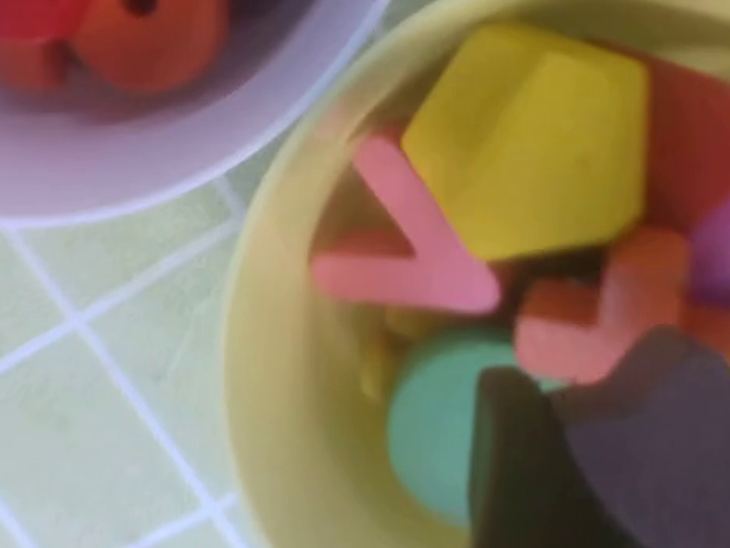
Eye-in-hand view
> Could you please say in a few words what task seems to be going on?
Picking or placing colourful shapes in bowls
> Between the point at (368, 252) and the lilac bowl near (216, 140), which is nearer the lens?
For the lilac bowl near (216, 140) versus the point at (368, 252), closer to the camera is the lilac bowl near (216, 140).
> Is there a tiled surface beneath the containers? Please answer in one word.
Yes
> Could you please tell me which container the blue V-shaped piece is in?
The V-shaped piece is pink rather than blue, and it is in the yellow bowl.
